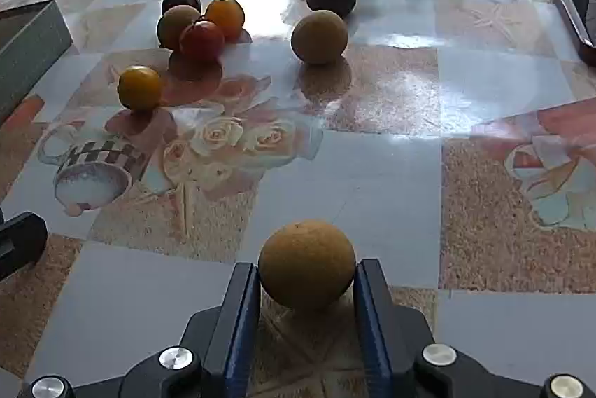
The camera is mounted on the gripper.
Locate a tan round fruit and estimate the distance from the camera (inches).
(307, 263), 4.4 in
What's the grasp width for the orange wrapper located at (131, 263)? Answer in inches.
not in the image
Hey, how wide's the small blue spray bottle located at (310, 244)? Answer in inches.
no small blue spray bottle in view
